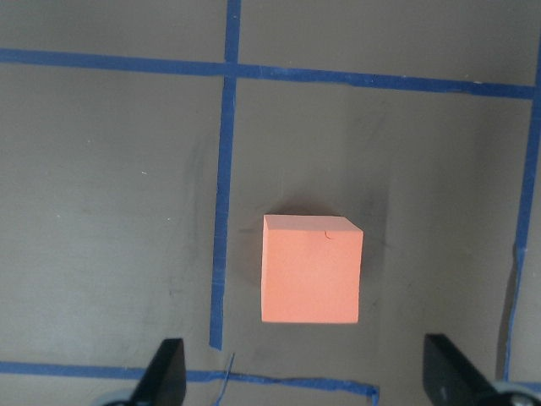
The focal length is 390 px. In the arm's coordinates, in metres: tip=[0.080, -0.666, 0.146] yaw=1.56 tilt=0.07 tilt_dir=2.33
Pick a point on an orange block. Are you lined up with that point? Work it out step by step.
Orange block: at (312, 269)
Spot straight below the gripper: (285, 287)
Error right in the image ≈ 0.018 m
Error up in the image ≈ 0.011 m
Image right, in the arm's axes = (cos(yaw), sin(yaw)) = (cos(1.56), sin(1.56)) = (0.011, 1.000)
Image up, in the arm's axes = (-sin(yaw), cos(yaw)) = (-1.000, 0.011)
Move = error right * image right + error up * image up = 0.018 * (0.011, 1.000) + 0.011 * (-1.000, 0.011) = (-0.011, 0.018) m
Target = tip + move = (0.080, -0.666) + (-0.011, 0.018) = (0.069, -0.648) m
Length of the move = sqrt((-0.011)^2 + 0.018^2) = 0.021 m
Lined up (within 0.02 m)? 0.021 >= 0.02, so no
